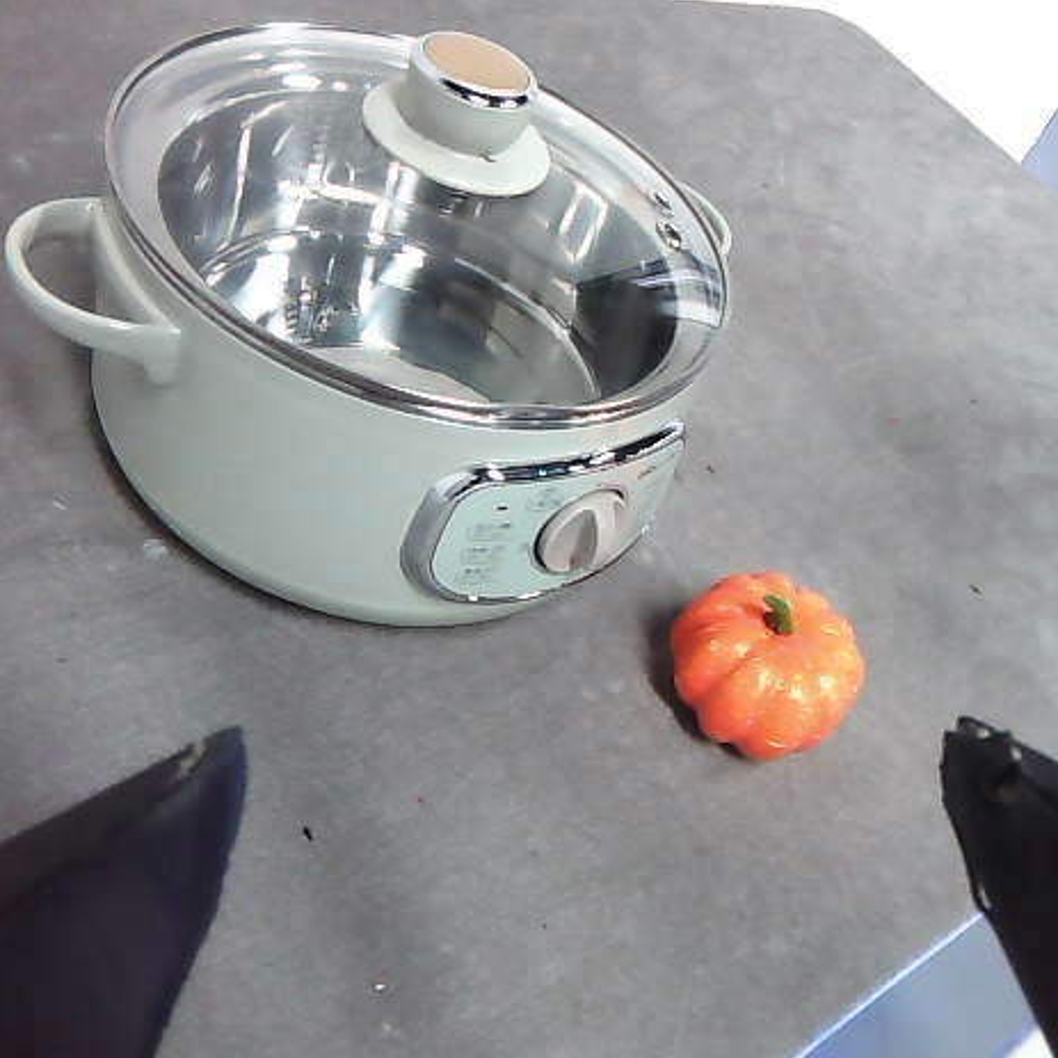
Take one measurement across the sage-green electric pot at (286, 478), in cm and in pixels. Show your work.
Physical size ≈ 24.7 cm
Edge pixels: (108, 115), (649, 525)
Size in pixels = sqrt((649 - 108)^2 + (525 - 115)^2) = 679 px
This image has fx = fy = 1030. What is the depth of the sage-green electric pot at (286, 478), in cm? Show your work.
Depth = focal length * physical size / size in pixels = 1030 * 24.7 / 679 = 37.5 cm
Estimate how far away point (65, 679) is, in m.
0.380
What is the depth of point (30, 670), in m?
0.378
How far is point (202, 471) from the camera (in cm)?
37.5
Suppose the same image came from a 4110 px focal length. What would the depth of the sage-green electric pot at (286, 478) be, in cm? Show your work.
Depth = focal length * physical size / size in pixels = 4110 * 24.7 / 679 = 149.5 cm
